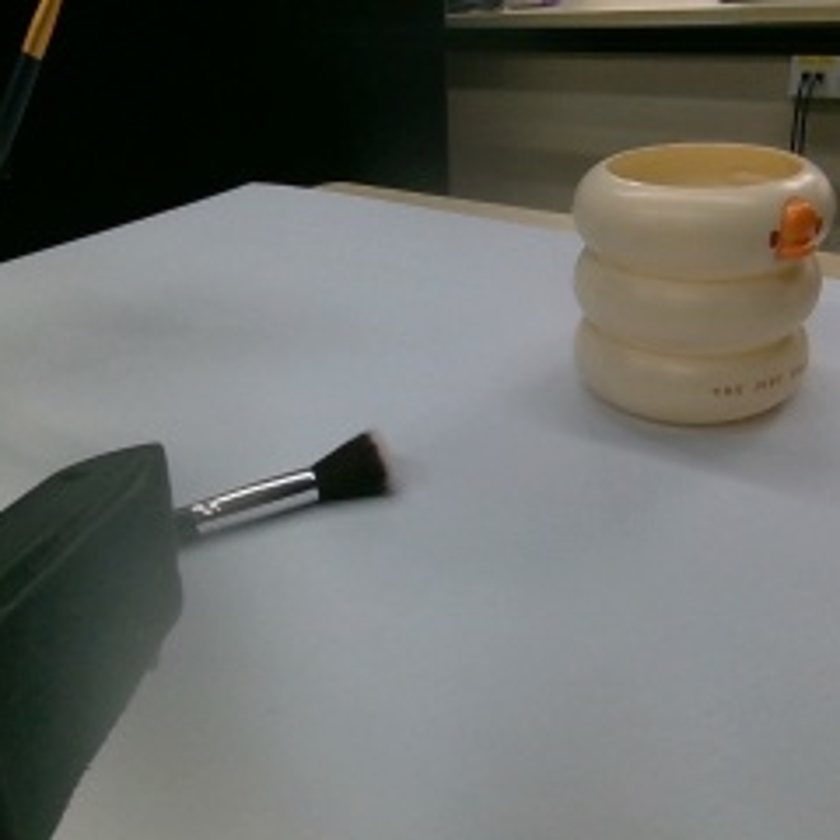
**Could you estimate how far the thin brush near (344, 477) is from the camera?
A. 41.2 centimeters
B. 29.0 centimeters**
B

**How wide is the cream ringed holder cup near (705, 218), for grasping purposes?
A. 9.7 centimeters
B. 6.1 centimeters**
A

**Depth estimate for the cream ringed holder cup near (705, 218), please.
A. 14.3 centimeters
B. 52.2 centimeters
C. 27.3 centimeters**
C

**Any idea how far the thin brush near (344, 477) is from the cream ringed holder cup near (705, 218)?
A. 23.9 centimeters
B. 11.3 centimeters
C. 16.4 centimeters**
C

